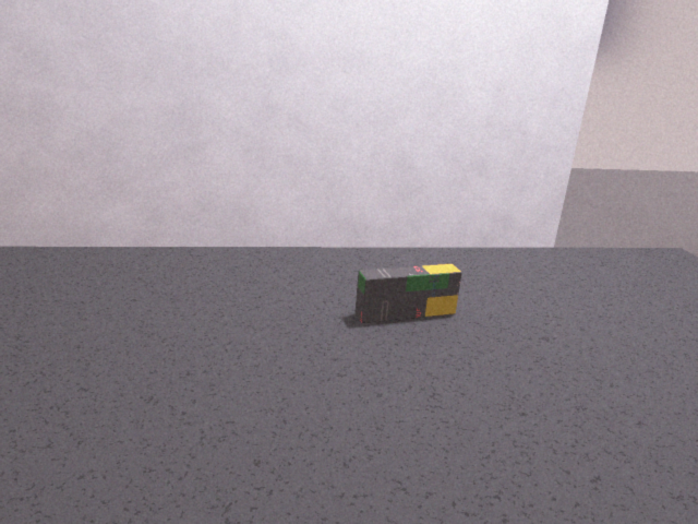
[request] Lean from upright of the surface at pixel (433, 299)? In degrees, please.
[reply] Around 0 degrees.
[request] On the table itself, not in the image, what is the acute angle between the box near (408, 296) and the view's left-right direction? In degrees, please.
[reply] Around 18 degrees.
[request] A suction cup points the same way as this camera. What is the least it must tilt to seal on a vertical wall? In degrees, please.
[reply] Around 23 degrees.
